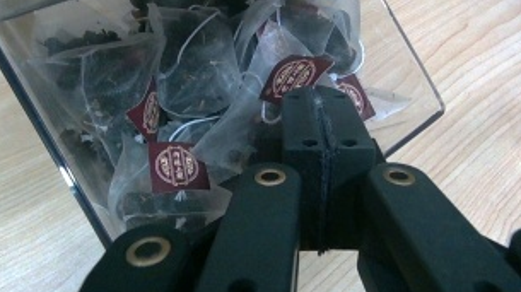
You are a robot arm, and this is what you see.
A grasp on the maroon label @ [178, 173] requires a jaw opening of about 1.8cm.
